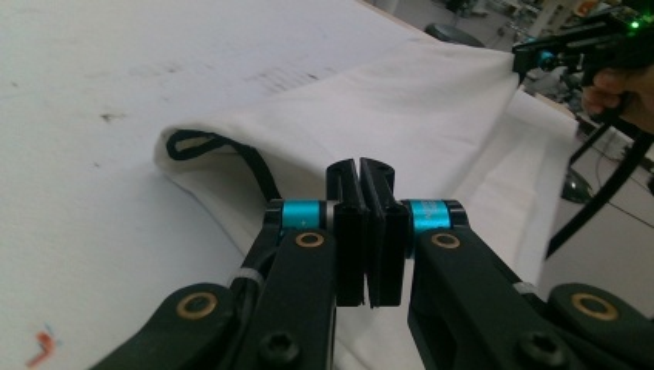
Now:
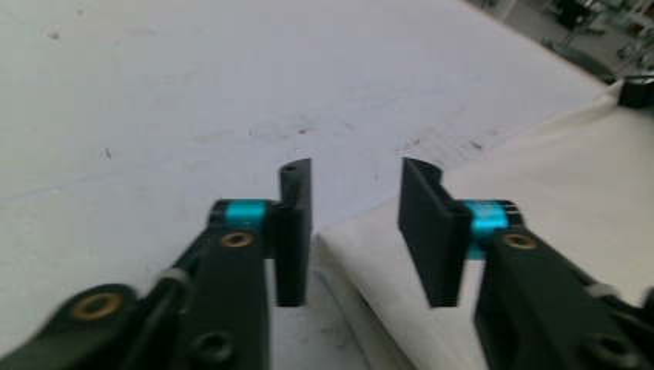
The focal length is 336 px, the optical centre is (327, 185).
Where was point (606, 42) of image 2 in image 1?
[489, 23]
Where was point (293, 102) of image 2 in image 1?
[165, 54]
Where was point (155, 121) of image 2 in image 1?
[50, 66]
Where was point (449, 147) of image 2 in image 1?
[290, 77]
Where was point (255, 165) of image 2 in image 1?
[133, 89]
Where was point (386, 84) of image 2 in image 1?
[244, 41]
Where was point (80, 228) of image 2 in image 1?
[2, 122]
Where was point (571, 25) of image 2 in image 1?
[458, 10]
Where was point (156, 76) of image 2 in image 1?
[46, 39]
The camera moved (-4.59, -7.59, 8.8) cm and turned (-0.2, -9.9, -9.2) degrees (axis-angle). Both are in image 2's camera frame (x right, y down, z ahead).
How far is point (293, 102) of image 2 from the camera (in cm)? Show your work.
Match in image 1: (165, 54)
Lens distortion: small
Corrected for the turn = (165, 54) rotated by (0.2, 9.9, 9.2) degrees = (252, 42)
Disparity in y = 42 - 102 = -60 px
Pixels from centre = 42 - 185 = -143 px
Depth = (focal length × move down - pixels from centre × move ahead) / disparity = (336 × (-7.59) - (-143) × 8.8) / (-60) = (-2550.24 - (-1258.4)) / (-60) = -1291.84 / (-60) = 21.5 cm
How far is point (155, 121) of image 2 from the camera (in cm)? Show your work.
Match in image 1: (50, 66)
Lens distortion: small
Corrected for the turn = (50, 66) rotated by (0.2, 9.9, 9.2) degrees = (155, 44)
Disparity in y = 44 - 121 = -77 px
Pixels from centre = 44 - 185 = -141 px
Depth = (focal length × move down - pixels from centre × move ahead) / disparity = (336 × (-7.59) - (-141) × 8.8) / (-77) = (-2550.24 - (-1240.8)) / (-77) = -1309.44 / (-77) = 17.0 cm
